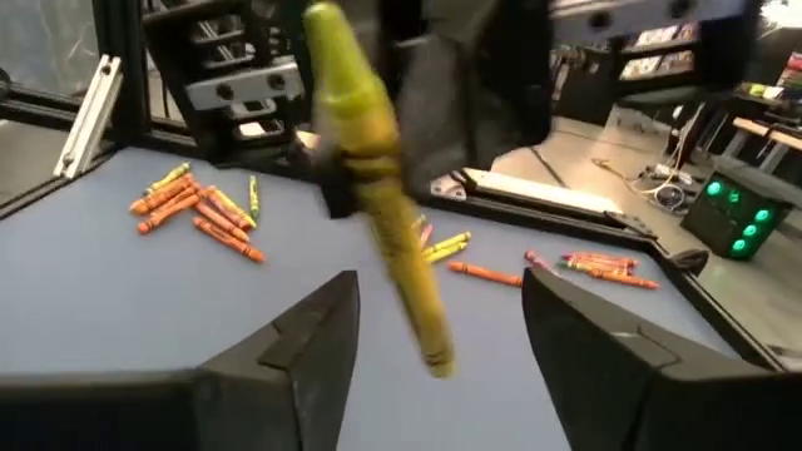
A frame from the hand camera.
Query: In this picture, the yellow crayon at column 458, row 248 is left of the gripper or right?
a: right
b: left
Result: a: right
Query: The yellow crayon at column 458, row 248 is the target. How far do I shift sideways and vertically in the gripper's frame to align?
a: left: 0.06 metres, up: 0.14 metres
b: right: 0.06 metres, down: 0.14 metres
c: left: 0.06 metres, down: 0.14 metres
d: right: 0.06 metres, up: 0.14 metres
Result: b: right: 0.06 metres, down: 0.14 metres
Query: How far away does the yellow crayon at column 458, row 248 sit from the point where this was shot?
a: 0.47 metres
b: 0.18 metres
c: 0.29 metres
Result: a: 0.47 metres
